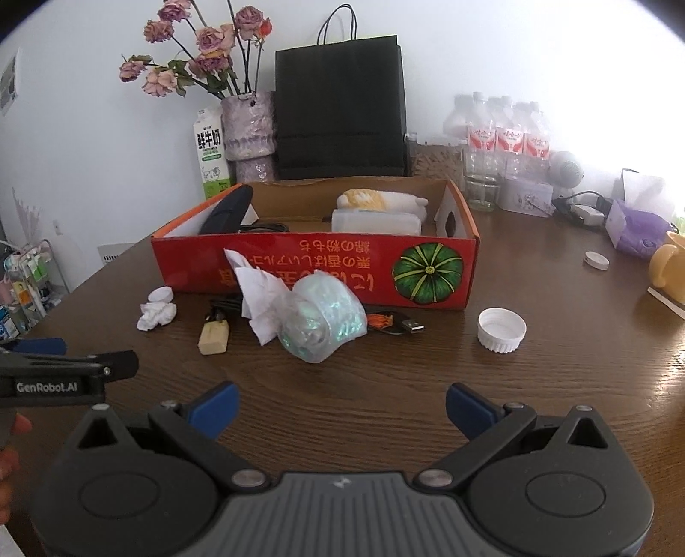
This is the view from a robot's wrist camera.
Question: At what distance from the camera does the spot at pixel <84, 313> appear? I need it in metres. A rough figure will do.
Answer: 0.32

Question: What is the depth value of the spot at pixel <612, 296>? I need it in metres. A rough figure will do.
Answer: 0.28

Question: Is the spot at pixel <492, 376> less than 0.34 meters away from where the picture was taken?
Answer: Yes.

Question: Depth check: which is nearer the camera, the spot at pixel <383, 408> or the spot at pixel <560, 273>?
Answer: spot at pixel <383, 408>

Question: Which one is farther, camera-wise: the spot at pixel <517, 375> or the spot at pixel <138, 203>?
Answer: spot at pixel <138, 203>

Question: Judging from the image, how far is the spot at pixel <517, 375> from the spot at pixel <492, 376>? I need it in metres. A rough figure will do.
Answer: 0.02

